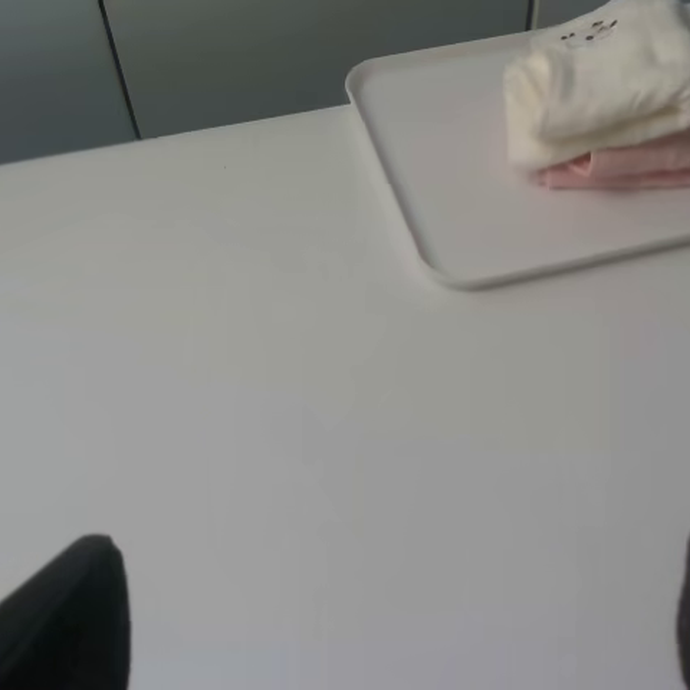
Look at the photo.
1. Advance the TCP 60 cm along its approach direction: would it remain short of the tray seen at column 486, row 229? Return a boolean.
False
2. In the photo, does the cream towel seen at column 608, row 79 appear to the left of the hand? Return a boolean.
False
3. would 90 cm of forward travel leave the gripper short of the cream towel
Return a boolean.
False
4. What is the lateral distance, with direction, from the gripper tips to the tray?
Right by 7.1 cm.
5. In the wrist-mounted camera's picture, how far above or below the tool's aim does the cream towel appear?
Up by 2.2 cm.
